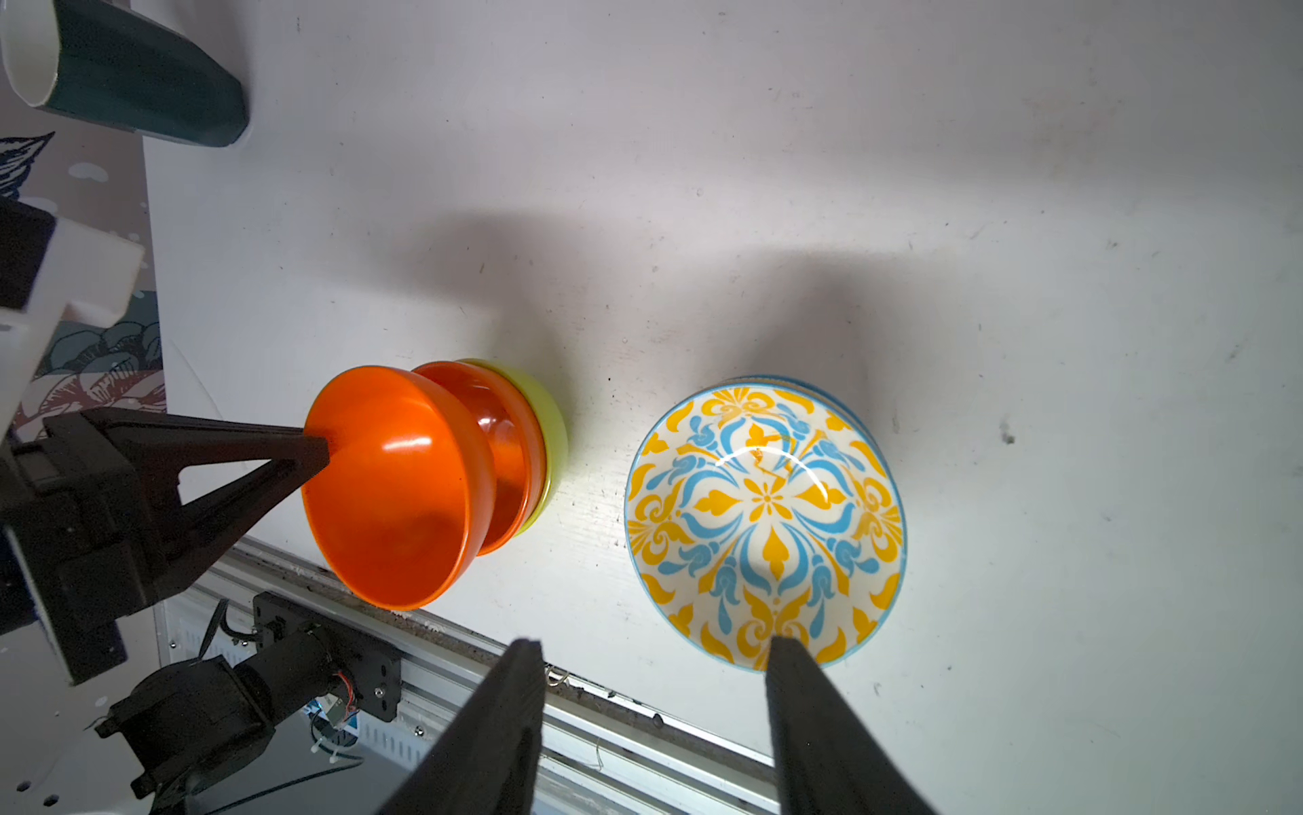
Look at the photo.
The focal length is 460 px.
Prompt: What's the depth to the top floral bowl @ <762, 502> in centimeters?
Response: ~24.1 cm

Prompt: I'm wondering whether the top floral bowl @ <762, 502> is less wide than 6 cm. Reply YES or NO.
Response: NO

